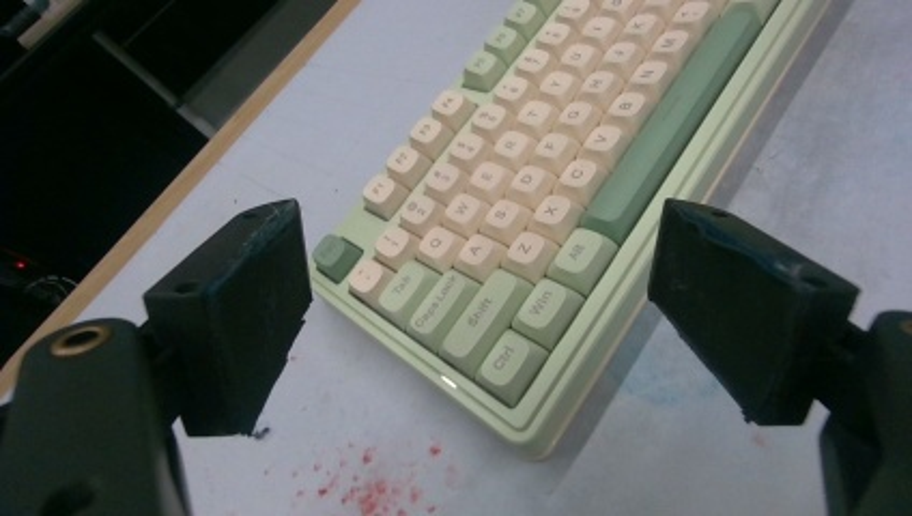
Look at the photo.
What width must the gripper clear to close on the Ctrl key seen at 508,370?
0.6 inches

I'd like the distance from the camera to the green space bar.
6.8 inches

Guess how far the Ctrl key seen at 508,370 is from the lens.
6.2 inches

